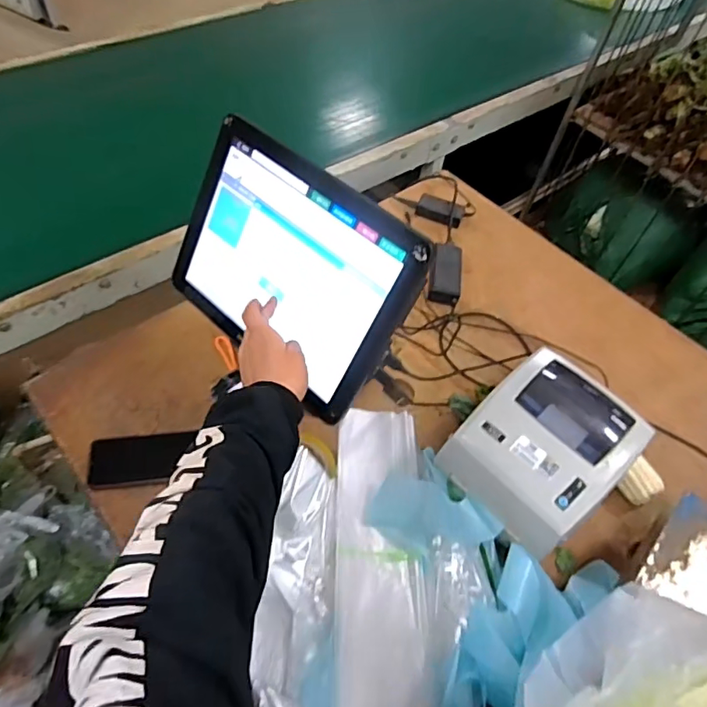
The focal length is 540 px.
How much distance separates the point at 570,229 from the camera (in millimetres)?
1842

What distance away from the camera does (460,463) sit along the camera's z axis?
729 millimetres

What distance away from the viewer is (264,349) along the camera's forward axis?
598mm

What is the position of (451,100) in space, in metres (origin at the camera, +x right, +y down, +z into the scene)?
(0.422, -1.104, 2.345)

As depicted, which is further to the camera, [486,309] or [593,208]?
[593,208]

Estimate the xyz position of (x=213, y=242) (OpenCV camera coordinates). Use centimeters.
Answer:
(-19.9, -15.9, 75.8)

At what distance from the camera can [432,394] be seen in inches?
35.27

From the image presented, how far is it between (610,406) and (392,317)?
33.0cm

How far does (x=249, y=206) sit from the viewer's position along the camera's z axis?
0.713 m

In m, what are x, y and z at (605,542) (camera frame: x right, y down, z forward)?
(0.349, 0.261, 0.784)

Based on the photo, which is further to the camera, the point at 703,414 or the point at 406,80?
the point at 406,80

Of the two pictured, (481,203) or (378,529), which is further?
(481,203)

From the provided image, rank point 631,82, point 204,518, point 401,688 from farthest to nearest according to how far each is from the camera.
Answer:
point 631,82 > point 401,688 > point 204,518

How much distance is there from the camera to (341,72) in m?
2.146

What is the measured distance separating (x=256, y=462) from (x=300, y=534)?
244 millimetres

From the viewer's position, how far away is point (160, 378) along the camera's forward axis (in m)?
0.855

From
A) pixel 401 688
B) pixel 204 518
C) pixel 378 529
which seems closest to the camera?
pixel 204 518

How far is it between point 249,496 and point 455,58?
229.5 cm

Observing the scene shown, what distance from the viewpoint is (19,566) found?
912mm

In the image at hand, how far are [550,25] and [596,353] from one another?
1.670m

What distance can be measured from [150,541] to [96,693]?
0.416 ft

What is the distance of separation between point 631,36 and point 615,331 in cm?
104.4

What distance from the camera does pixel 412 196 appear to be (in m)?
1.166
